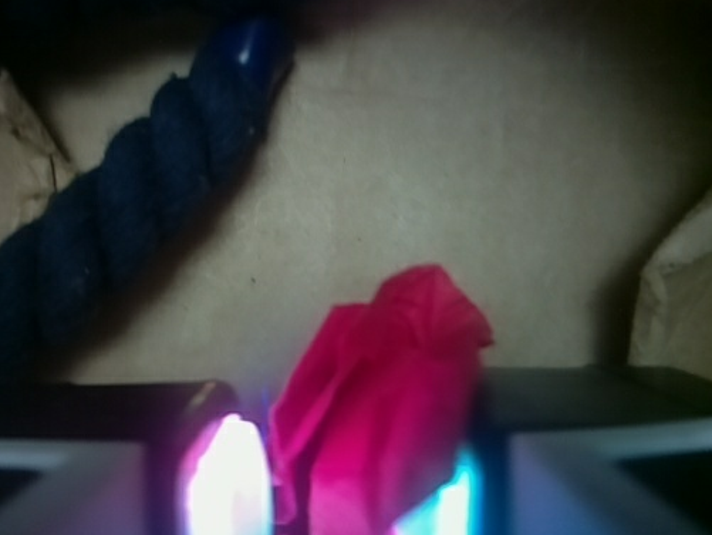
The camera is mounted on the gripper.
Find the depth of point column 327, row 226. Answer in cm.
Answer: 8.1 centimeters, roughly.
depth from camera for point column 306, row 323
Answer in cm.
Answer: That's 7.9 centimeters.
Does point column 500, row 229 lie beyond 20 centimeters of the camera?
Answer: no
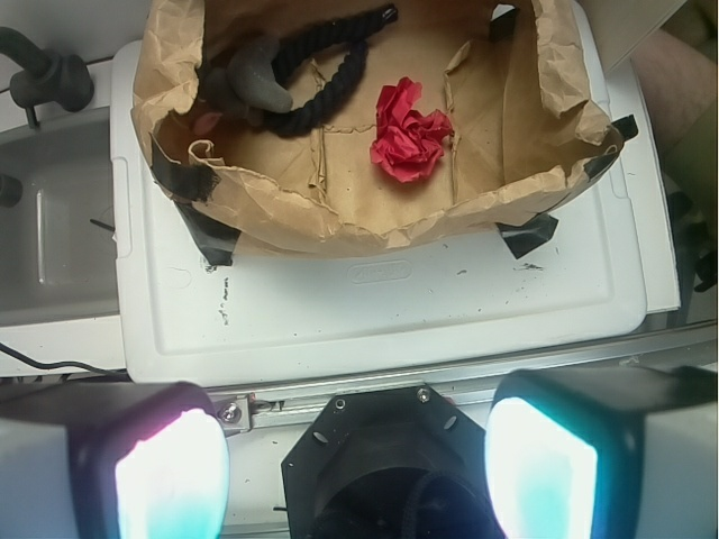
Find the depth of the big crumpled brown paper bag at pixel column 337, row 219. Answer in cm.
Answer: 15.0 centimeters, roughly.
depth from camera for point column 257, row 462
Answer in cm.
Answer: That's 28.1 centimeters.
Does point column 575, row 334 lie beyond 14 centimeters of the camera?
Answer: yes
